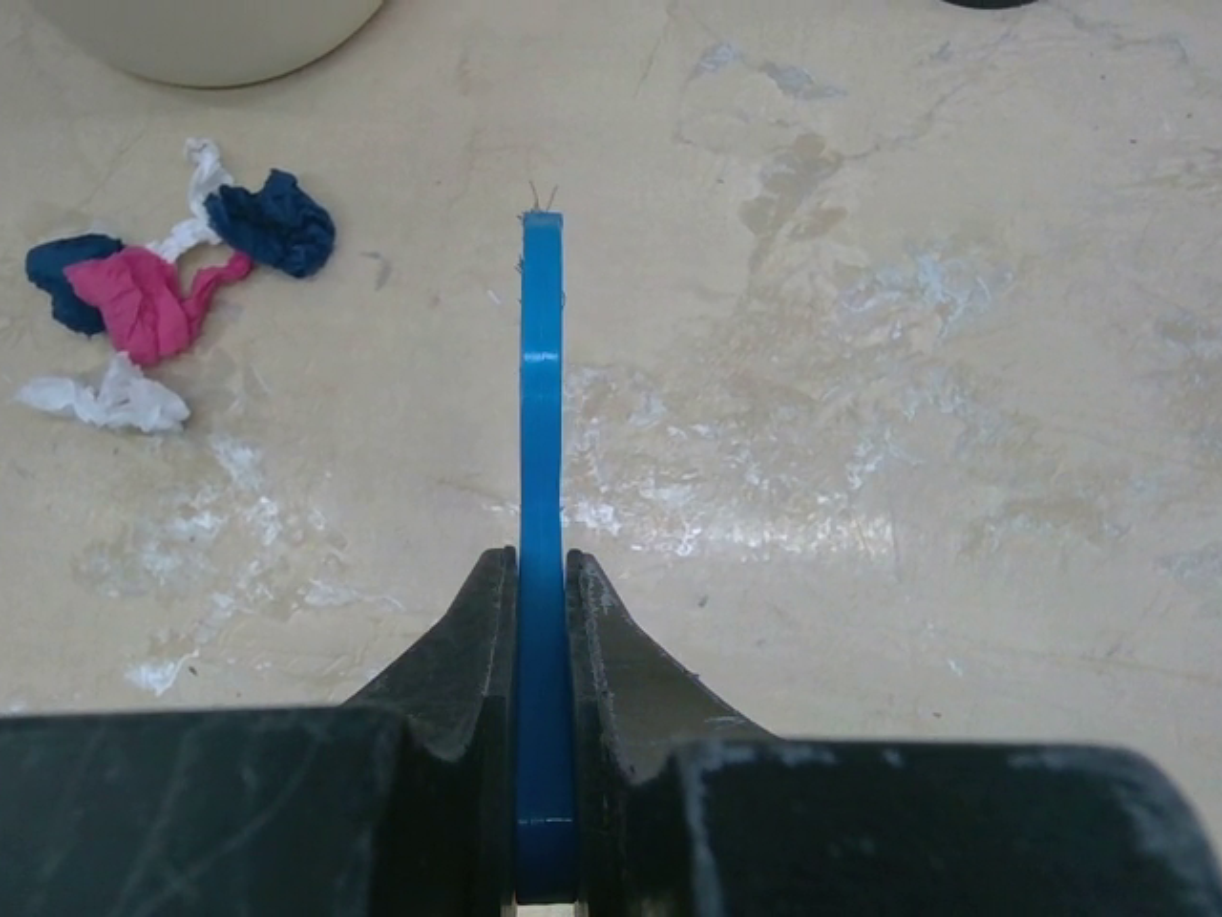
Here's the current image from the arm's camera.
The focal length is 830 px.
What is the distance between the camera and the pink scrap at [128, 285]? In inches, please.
14.3 in
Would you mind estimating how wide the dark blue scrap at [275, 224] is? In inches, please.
2.1 in
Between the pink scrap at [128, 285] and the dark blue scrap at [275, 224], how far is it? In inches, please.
2.7 in
